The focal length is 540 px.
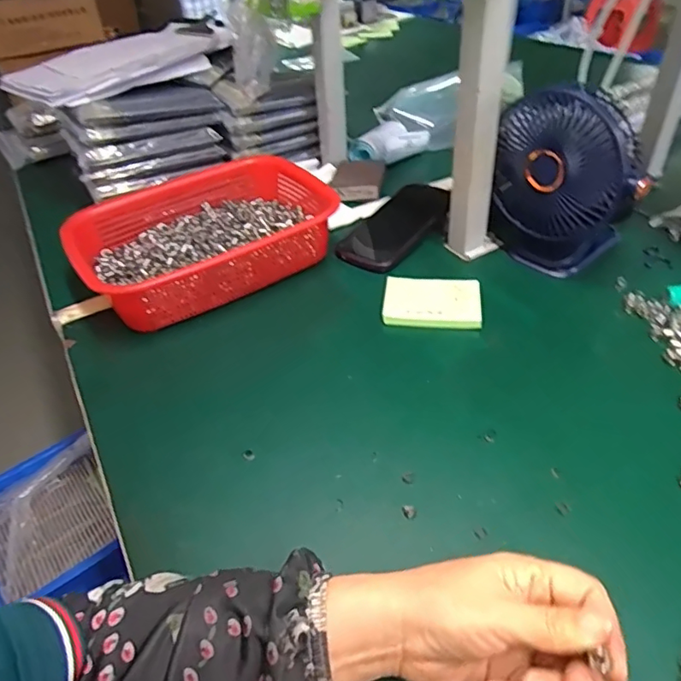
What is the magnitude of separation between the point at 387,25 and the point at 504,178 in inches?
54.21

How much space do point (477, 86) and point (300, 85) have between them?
371 millimetres

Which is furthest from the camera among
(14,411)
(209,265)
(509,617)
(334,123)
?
(14,411)

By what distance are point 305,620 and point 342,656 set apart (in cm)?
2.6

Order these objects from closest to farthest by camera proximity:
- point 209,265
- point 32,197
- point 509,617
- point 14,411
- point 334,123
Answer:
1. point 509,617
2. point 209,265
3. point 334,123
4. point 32,197
5. point 14,411

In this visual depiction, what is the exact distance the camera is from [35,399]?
6.487 feet

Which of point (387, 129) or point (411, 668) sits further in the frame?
point (387, 129)

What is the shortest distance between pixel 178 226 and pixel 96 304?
0.133 m

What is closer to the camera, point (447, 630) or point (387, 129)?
point (447, 630)

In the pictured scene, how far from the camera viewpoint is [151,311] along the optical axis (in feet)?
1.800

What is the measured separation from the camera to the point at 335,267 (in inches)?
25.23

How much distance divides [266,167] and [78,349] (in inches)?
12.95

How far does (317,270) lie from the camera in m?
0.641

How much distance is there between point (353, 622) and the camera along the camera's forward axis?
0.281 metres

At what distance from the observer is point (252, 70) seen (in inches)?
30.00

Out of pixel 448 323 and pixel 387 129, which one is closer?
pixel 448 323

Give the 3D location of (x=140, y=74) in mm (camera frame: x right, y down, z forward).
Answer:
(-274, -365, 721)

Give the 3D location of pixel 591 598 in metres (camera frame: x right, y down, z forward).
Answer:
(0.122, 0.125, 0.273)

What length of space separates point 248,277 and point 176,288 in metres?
0.082

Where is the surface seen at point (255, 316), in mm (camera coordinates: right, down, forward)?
(-91, -27, 576)

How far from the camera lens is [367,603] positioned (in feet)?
0.930

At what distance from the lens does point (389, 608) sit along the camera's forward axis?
279mm

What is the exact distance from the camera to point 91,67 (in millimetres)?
756
